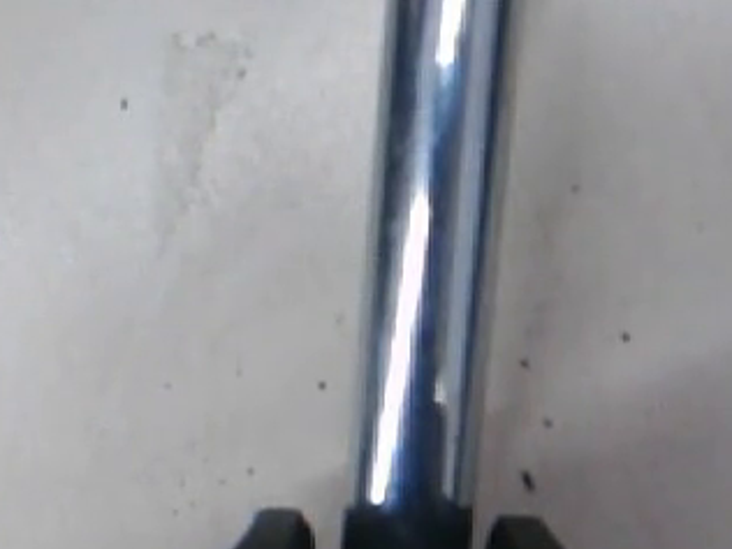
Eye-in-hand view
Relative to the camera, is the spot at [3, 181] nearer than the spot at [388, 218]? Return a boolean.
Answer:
false
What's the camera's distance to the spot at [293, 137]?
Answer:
The estimated depth of the spot at [293, 137] from the camera is 0.123 metres.
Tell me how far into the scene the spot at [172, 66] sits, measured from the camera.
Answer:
The photo places the spot at [172, 66] at a depth of 0.125 metres.
